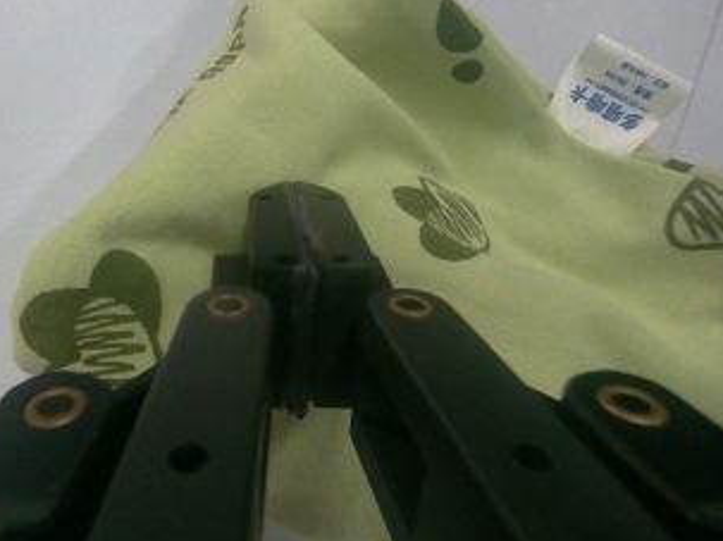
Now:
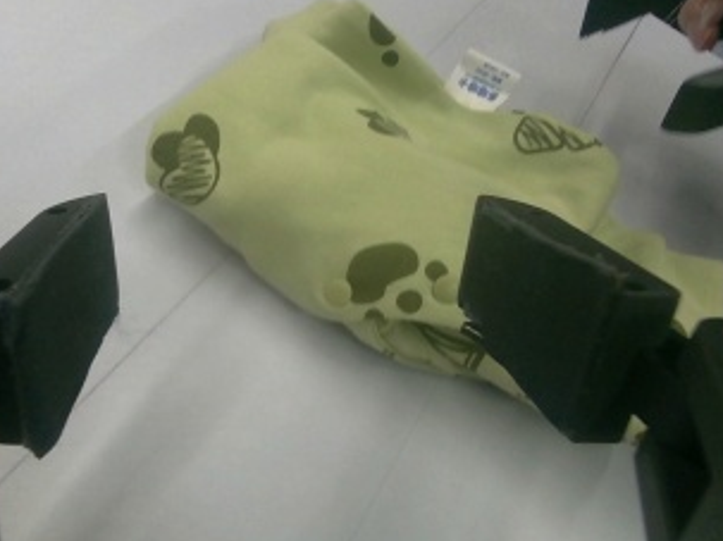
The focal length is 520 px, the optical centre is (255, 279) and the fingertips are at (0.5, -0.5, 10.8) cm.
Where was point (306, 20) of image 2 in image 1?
out of view
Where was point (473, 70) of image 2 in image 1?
[600, 73]
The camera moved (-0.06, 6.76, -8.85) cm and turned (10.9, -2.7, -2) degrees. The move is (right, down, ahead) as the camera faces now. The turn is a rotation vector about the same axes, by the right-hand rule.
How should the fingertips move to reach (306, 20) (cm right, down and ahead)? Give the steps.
Same point in image 1: out of view, so can't triangulate
Estimated depth ~ 21.1 cm
Right of the camera = (x - centre x) * depth / focal length = (306 - 255) * 21.1 / 520 = 2.1 cm
Down from the camera = (y - centre y) * depth / focal length = (20 - 279) * 21.1 / 520 = -10.5 cm
From the fingertips = (right, down, depth) - fingertips = (2.1, -10.5, 21.1) - (0.5, -0.5, 10.8) = (1.6, -10.0, 10.3) cm
Is that point where the fingertips would close? no
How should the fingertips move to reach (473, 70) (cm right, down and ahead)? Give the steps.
Same point in image 1: (600, 73)
Lens distortion: small
Without the rotation = (600, 73) rotated by (-10.9, 2.7, 2) degrees = (622, 188)
Disparity in x = 622 - 473 = 149 px
Pixels from centre = 622 - 255 = 367 px
Depth = (focal length * move right - pixels from centre * move ahead) / disparity = (520 * (-0.06) - 367 * (-8.85)) / 149 = (-31.2 - (-3247.95)) / 149 = 3216.75 / 149 = 21.6 cm
Right of the camera ~ 9.2 cm
Down from the camera ~ -8.8 cm
From the fingertips = (right, down, depth) - fingertips = (9.2, -8.8, 21.6) - (0.5, -0.5, 10.8) = (8.7, -8.3, 10.8) cm
Is that point where the fingertips would close? no
